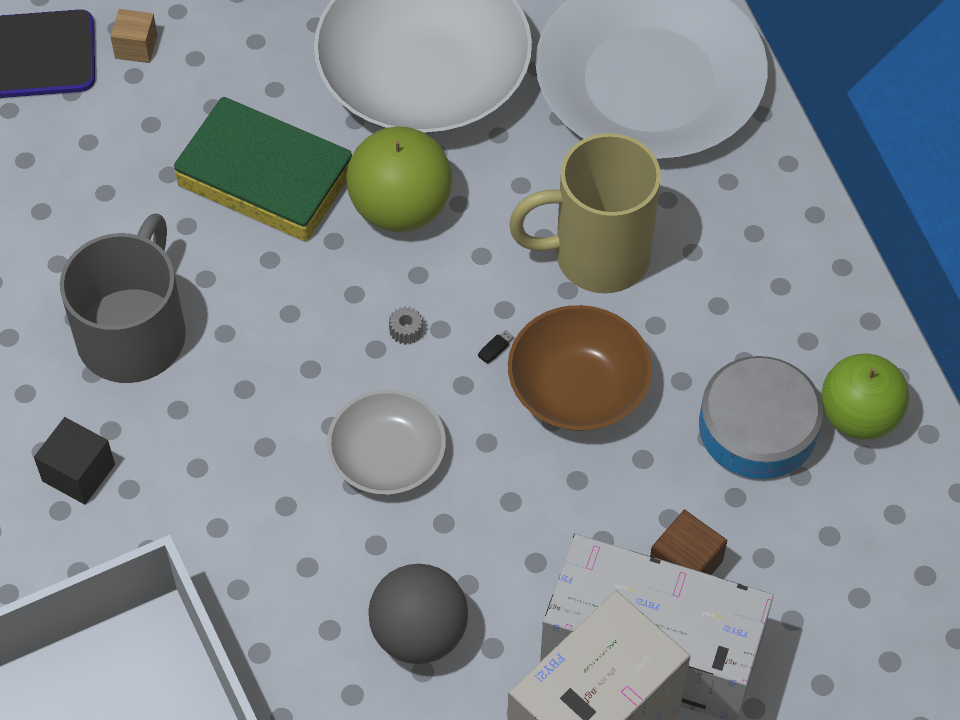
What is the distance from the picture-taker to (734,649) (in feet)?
4.87

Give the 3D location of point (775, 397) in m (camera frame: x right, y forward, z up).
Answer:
(0.208, 1.618, -0.026)

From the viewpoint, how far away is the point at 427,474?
160.5 centimetres

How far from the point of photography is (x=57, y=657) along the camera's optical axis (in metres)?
1.55

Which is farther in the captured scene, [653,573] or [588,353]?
[588,353]

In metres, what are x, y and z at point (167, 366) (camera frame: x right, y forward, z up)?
(-0.227, 1.667, -0.005)

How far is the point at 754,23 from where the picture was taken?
1829mm

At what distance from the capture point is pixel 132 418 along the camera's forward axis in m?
1.65

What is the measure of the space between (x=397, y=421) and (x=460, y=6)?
37.1 cm

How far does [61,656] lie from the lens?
5.093ft

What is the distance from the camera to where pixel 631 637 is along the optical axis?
1.39 m

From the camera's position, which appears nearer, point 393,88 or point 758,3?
point 393,88

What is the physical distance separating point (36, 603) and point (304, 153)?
42.1 centimetres

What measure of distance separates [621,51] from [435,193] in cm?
22.6

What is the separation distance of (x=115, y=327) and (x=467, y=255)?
0.28 metres

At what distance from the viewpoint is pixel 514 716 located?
4.579ft

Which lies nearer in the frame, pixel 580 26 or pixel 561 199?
pixel 561 199
